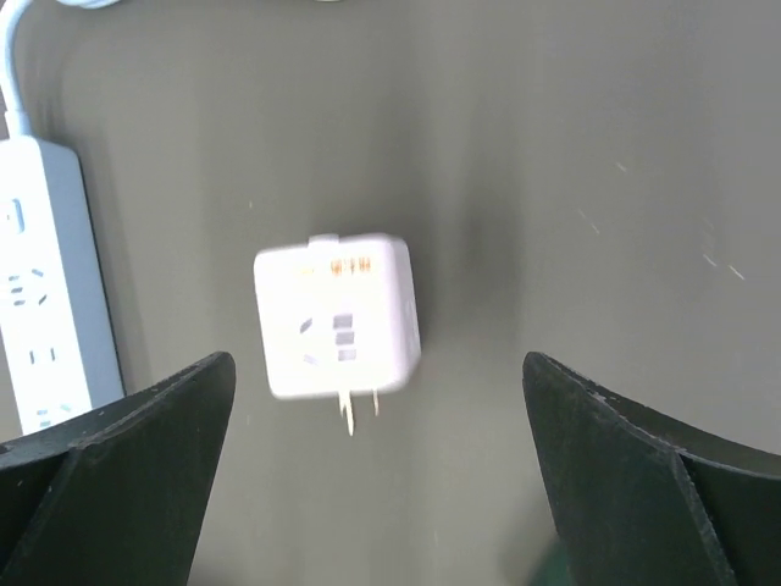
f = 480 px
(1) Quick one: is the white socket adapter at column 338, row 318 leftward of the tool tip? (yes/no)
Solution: Yes
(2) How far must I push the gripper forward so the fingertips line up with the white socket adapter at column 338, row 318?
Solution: 29 mm
